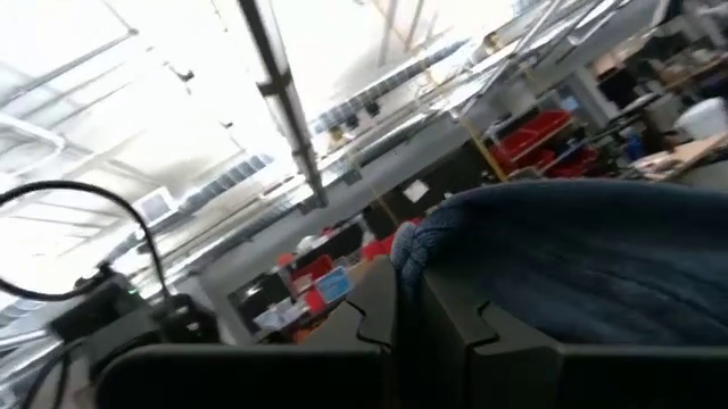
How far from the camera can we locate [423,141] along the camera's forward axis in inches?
184.39

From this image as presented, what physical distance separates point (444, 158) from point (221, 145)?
103.78 inches

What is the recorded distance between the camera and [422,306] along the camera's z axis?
84 millimetres

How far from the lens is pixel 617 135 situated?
12.449ft

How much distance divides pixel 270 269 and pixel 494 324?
4.65 m

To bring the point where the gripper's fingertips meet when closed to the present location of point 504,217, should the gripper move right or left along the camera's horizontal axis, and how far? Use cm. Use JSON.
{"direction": "right", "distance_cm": 2.8}

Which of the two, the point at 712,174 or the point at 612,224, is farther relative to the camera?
the point at 712,174

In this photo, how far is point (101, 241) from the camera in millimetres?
3514

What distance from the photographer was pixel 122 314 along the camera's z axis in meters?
0.30

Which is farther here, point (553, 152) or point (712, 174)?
point (553, 152)

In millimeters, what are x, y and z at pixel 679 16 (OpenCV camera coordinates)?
(3187, -1937, 3666)

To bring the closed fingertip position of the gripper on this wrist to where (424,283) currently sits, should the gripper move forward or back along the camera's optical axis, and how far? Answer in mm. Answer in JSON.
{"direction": "back", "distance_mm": 25}

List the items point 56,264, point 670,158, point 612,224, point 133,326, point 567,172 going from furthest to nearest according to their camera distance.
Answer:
point 567,172
point 56,264
point 670,158
point 133,326
point 612,224

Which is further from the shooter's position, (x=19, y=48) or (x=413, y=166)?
(x=413, y=166)

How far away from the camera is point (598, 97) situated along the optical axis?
13.570 feet

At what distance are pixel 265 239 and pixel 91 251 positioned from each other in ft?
5.82

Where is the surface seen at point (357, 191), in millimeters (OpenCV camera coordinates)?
(-100, -197, 4638)

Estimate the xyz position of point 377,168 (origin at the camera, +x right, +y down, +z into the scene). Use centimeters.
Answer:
(14.5, -48.7, 465.9)

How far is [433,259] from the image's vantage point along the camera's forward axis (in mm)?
96

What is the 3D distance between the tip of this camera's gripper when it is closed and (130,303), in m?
0.29

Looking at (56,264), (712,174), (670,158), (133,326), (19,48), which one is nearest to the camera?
(133,326)

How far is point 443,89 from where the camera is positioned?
15.144 ft

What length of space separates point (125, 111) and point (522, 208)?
3.13 m

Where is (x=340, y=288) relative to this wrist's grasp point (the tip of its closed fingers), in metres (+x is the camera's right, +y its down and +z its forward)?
(-0.150, 0.434, 1.929)

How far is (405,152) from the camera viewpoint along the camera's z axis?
4.67 metres

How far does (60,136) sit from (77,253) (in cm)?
154.8

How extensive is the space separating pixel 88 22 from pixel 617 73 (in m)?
4.81
